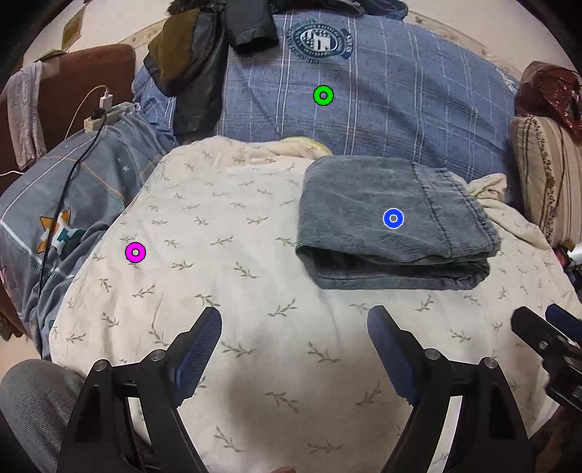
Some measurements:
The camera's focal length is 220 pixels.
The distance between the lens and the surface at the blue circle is 20.7cm.
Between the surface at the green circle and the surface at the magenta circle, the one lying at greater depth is the surface at the green circle.
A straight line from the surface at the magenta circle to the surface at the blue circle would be 29.4cm long.
